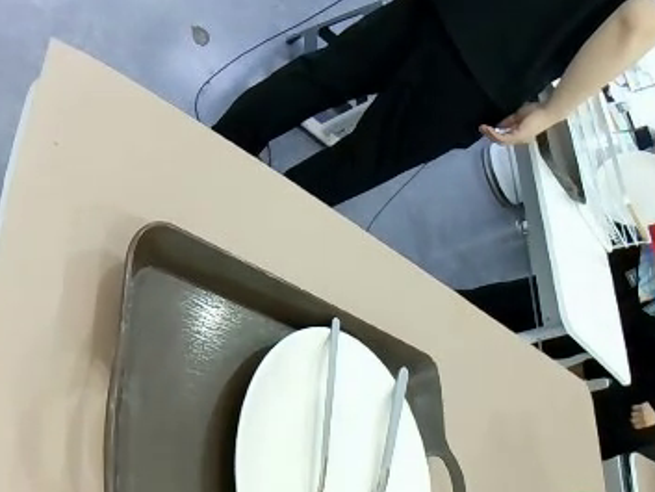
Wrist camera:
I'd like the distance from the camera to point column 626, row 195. 77.0 inches, roughly.
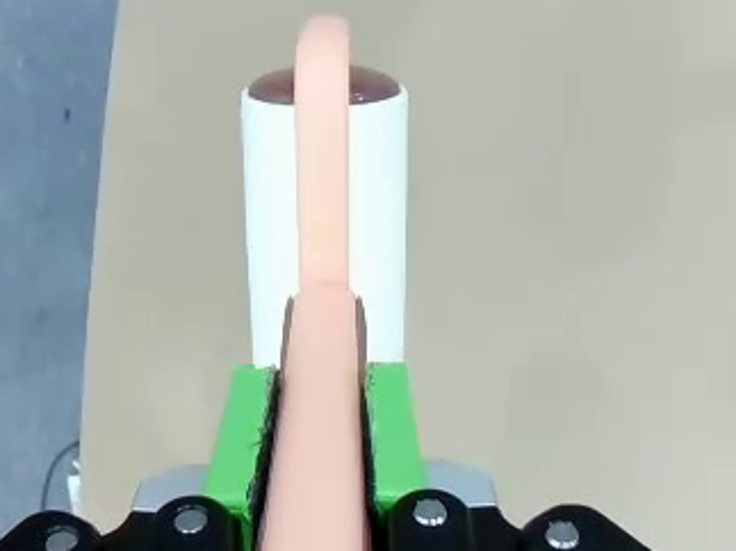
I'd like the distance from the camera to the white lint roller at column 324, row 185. 6.5 inches, roughly.
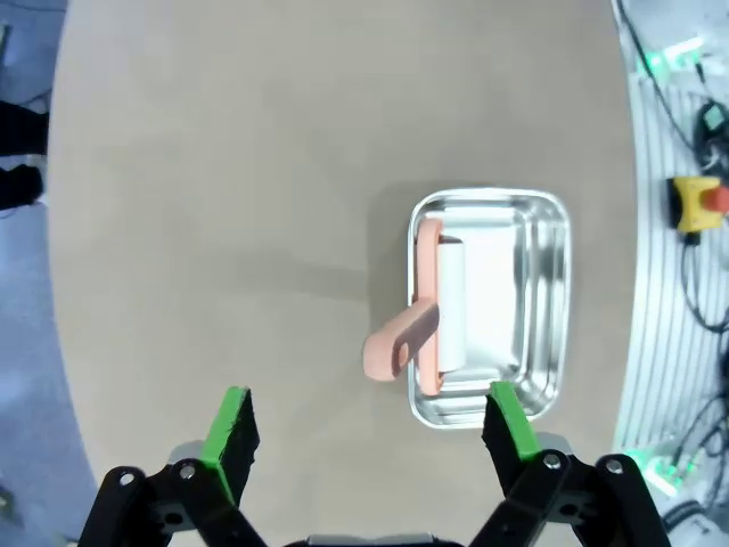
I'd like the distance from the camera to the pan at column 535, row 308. 13.6 inches, roughly.
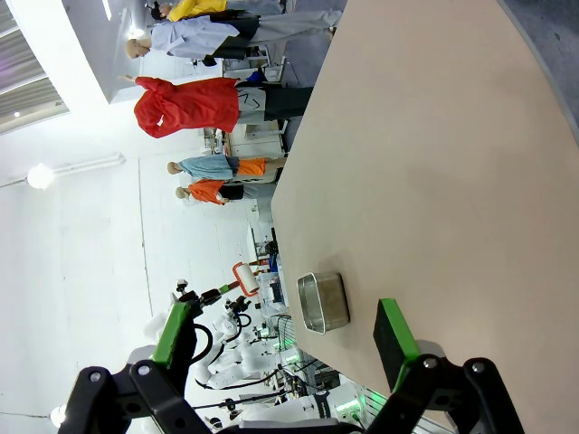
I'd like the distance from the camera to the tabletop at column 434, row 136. 11.9 inches, roughly.
